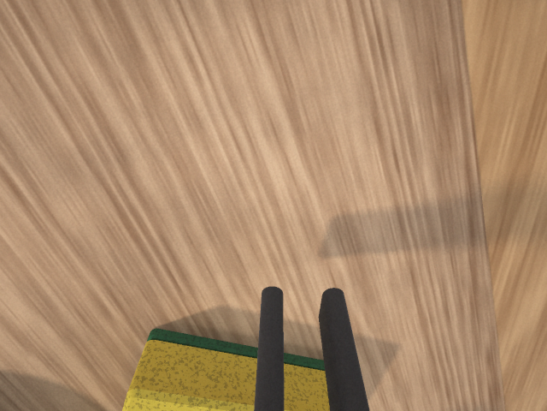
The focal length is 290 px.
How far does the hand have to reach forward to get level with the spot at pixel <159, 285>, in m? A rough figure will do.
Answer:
0.02m
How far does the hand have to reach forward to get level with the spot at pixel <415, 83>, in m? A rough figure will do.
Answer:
0.06m
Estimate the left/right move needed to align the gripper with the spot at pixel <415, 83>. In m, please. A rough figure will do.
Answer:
Right by 0.04m
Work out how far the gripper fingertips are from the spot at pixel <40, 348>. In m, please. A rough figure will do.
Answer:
0.12m
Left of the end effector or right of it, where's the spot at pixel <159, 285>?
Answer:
Left
